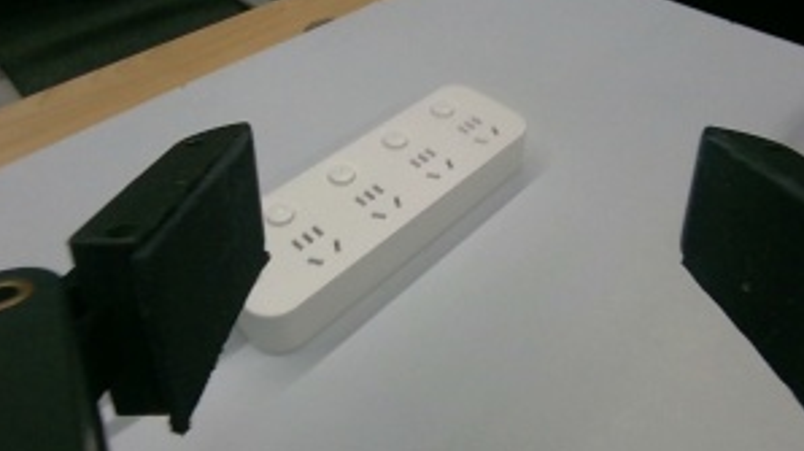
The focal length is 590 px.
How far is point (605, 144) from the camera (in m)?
0.401
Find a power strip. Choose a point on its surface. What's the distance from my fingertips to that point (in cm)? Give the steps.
Where the fingertips would meet: pixel (457, 161), depth ≈ 10.8 cm
Power strip: pixel (387, 209), depth ≈ 31.2 cm
Ahead = object depth − fingertip depth = 31.2 − 10.8 = 20.4 cm
Right of the fingertips ≈ -2.9 cm
Down from the fingertips ≈ 1.7 cm
Straight-line distance = √(ahead² + right² + down²) = √(20.4² + (-2.9)² + 1.7²) = 20.7 cm
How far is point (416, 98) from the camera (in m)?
0.435
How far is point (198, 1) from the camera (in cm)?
201.0
